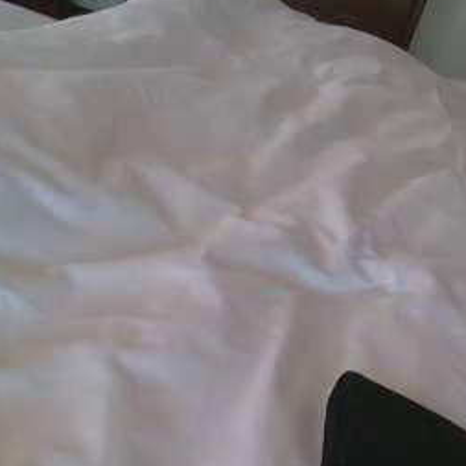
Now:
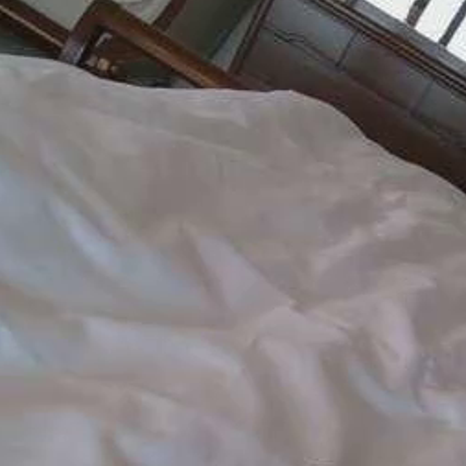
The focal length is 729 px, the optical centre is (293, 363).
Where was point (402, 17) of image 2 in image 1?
out of view
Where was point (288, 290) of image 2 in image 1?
[232, 197]
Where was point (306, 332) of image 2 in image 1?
[253, 235]
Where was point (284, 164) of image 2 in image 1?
[208, 68]
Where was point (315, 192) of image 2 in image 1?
[243, 89]
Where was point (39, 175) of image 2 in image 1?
out of view
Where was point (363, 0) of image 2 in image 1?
out of view
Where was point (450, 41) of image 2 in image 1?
out of view
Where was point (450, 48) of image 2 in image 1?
out of view
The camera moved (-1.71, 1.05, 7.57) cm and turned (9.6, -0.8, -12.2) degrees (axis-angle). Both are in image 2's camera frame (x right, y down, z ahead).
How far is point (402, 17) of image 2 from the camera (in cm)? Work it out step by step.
In image 1: out of view, so can't triangulate
Depth ≈ 318.7 cm
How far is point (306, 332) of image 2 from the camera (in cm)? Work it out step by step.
In image 1: (253, 235)
Lens distortion: small
Without the rotation = (253, 235) rotated by (-9.6, 0.8, 12.2) degrees = (278, 353)
Shift in x = 278 − 306 = -28 px
Pixels from centre = 278 − 293 = -15 px
Depth = (focal length × move right − pixels from centre × move ahead) / shift = (729 × (-1.71) − (-15) × 7.57) / (-28) = (-1246.59 − (-113.55)) / (-28) = -1133.04 / (-28) = 40.5 cm
